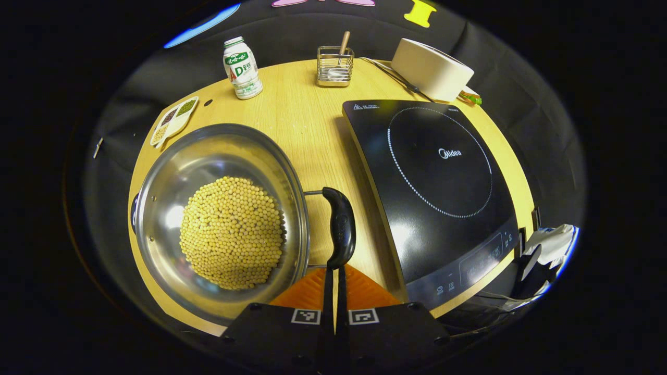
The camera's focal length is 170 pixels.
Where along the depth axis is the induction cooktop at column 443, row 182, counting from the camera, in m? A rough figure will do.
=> Close to 0.18 metres.
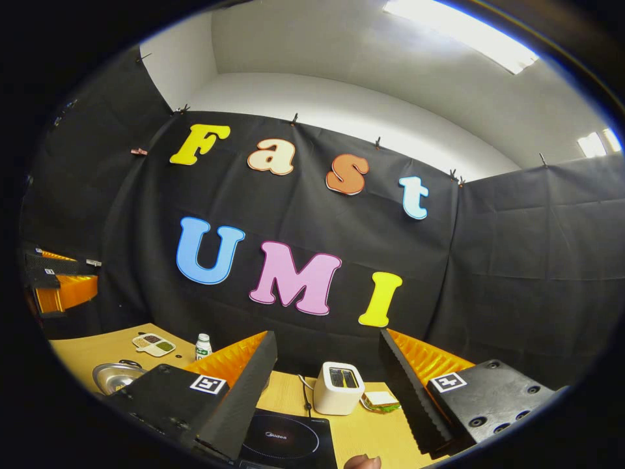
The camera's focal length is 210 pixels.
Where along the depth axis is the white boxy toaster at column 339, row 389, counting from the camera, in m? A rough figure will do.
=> Close to 0.44 metres.
